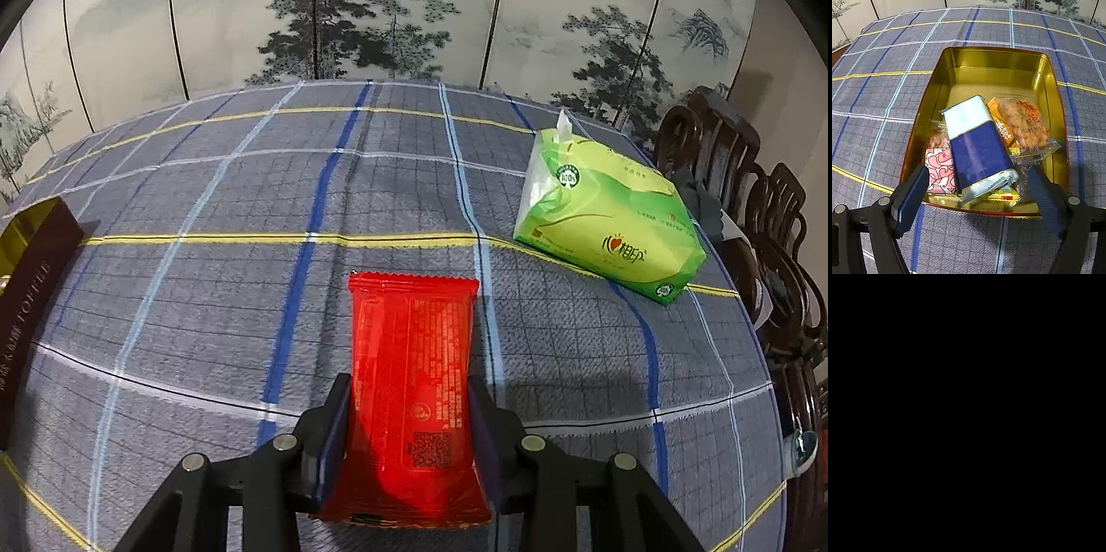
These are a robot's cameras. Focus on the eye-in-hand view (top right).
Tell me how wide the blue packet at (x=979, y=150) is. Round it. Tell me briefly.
Close to 5 cm.
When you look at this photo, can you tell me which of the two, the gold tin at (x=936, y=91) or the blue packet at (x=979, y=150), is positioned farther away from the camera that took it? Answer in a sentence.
My answer is the gold tin.
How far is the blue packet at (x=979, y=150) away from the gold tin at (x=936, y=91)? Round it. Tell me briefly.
13 cm
